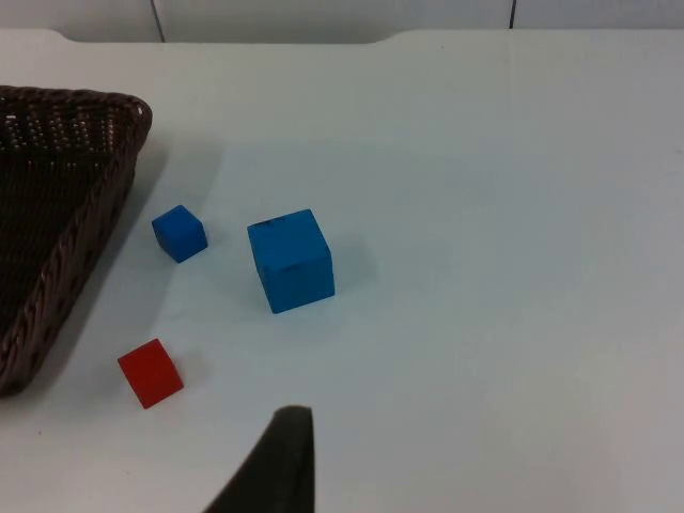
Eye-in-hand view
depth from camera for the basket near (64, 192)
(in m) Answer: 0.570 meters
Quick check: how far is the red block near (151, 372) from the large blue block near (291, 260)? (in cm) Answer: 11.9 centimeters
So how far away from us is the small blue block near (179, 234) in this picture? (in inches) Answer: 20.0 inches
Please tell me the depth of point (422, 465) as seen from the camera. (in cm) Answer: 40.5 centimeters
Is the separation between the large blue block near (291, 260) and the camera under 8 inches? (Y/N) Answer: N
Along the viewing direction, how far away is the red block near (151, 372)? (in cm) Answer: 43.1 centimeters
